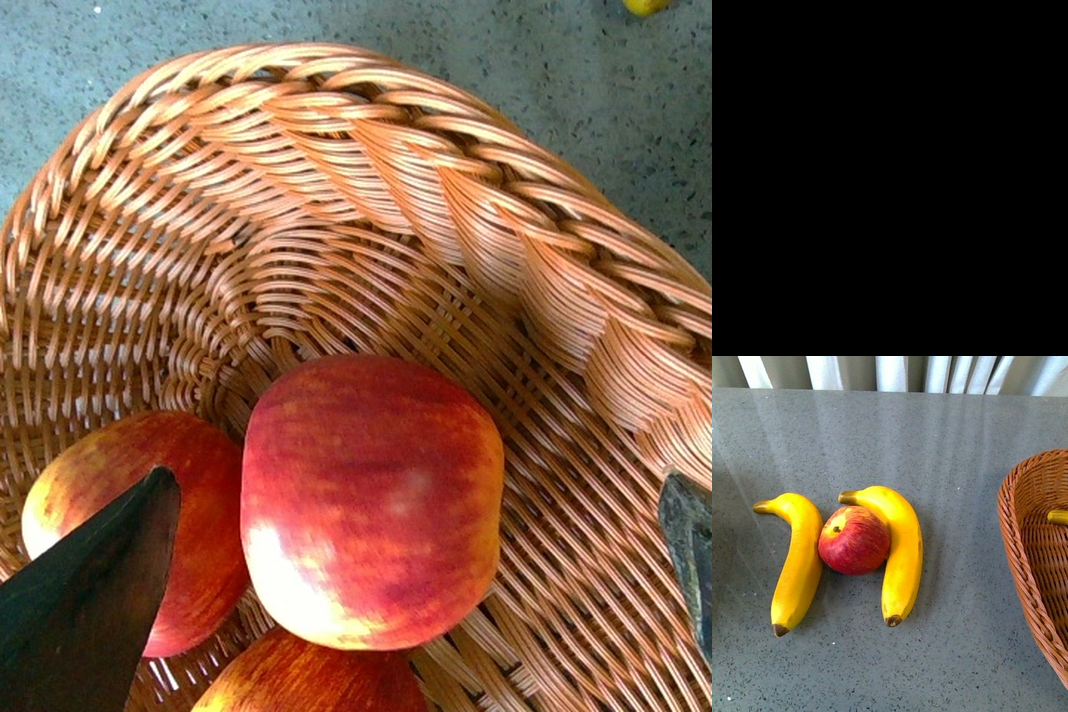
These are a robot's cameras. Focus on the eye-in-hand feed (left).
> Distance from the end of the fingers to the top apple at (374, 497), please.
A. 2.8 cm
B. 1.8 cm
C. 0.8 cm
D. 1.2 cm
A. 2.8 cm
